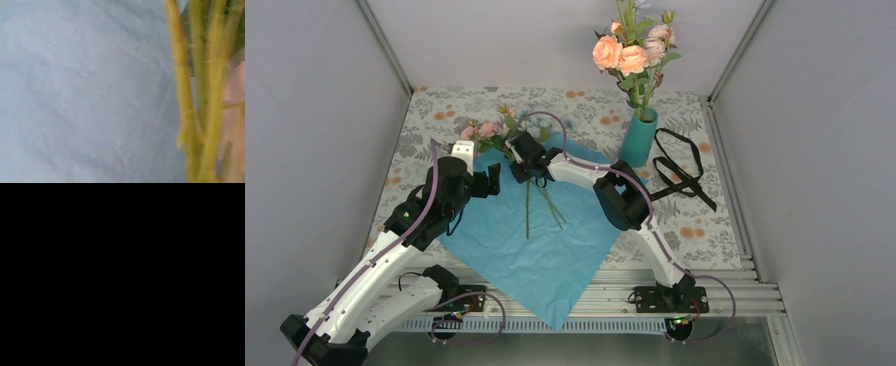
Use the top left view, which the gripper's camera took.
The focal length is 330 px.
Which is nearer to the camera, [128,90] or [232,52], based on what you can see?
[232,52]

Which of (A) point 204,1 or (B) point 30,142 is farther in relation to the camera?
(B) point 30,142

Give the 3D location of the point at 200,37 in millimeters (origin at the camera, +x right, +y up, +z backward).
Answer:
(20, 14, -83)

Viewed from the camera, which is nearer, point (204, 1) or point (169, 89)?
point (204, 1)

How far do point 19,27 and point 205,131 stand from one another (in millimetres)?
88

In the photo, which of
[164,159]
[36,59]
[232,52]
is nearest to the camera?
[232,52]

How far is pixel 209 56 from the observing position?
0.080 meters

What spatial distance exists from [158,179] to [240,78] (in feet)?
0.152

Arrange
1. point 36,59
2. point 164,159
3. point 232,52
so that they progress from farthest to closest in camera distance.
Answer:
point 36,59 → point 164,159 → point 232,52

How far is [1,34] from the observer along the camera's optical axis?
140mm

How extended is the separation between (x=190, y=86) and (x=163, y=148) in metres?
0.029

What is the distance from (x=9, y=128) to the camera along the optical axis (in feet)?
0.420

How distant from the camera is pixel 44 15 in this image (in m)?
0.137

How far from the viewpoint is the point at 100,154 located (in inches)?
4.51

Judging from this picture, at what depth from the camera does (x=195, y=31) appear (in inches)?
3.32

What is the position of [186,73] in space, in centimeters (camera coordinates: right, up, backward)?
(1.7, 0.5, -9.0)

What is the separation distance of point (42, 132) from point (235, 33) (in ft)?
0.251

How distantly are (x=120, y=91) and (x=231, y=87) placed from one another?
0.160 feet

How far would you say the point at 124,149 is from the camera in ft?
0.368

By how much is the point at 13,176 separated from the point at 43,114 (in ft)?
0.077

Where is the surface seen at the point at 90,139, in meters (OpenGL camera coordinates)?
(-0.010, -0.017, -0.117)

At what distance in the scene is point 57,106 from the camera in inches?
4.90

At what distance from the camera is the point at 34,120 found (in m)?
0.126
